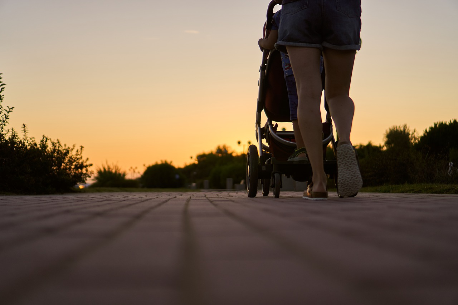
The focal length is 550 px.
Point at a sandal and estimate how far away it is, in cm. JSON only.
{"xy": [348, 171], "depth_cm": 242.6}
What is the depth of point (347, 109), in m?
2.67
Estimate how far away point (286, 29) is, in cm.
252.5
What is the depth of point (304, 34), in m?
2.51
